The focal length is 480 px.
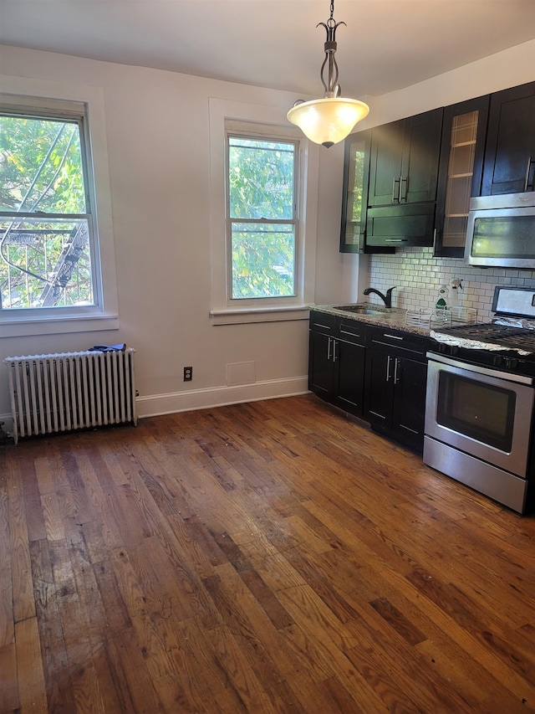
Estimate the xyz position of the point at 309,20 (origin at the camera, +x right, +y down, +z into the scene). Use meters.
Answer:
(0.24, -1.93, 2.76)

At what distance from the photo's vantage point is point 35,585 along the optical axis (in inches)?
82.0

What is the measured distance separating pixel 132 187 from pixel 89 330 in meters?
1.16

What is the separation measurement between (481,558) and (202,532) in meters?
1.36

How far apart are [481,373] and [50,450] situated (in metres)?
2.90

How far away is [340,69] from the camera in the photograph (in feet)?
11.6

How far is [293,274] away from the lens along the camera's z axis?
4.55m

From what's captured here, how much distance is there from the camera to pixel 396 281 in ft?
14.2

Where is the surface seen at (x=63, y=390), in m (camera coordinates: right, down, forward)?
(-1.54, 0.25, 3.65)

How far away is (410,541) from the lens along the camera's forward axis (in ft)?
7.87

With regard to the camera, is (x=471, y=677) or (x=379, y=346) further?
(x=379, y=346)

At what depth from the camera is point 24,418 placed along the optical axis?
3.55 m

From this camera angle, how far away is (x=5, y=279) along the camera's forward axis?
11.6 feet

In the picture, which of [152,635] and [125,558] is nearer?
[152,635]

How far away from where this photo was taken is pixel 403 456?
338cm

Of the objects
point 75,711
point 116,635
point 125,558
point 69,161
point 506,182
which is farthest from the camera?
point 69,161

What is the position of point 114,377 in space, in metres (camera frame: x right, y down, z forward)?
(-1.18, 0.16, 3.73)

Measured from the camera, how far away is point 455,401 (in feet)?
9.63

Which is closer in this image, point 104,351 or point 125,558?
point 125,558

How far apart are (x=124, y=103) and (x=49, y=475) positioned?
2.71 meters

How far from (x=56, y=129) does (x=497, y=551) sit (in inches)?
153

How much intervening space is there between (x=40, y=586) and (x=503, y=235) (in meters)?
3.10

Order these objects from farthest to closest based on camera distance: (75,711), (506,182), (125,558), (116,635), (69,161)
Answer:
(69,161) → (506,182) → (125,558) → (116,635) → (75,711)
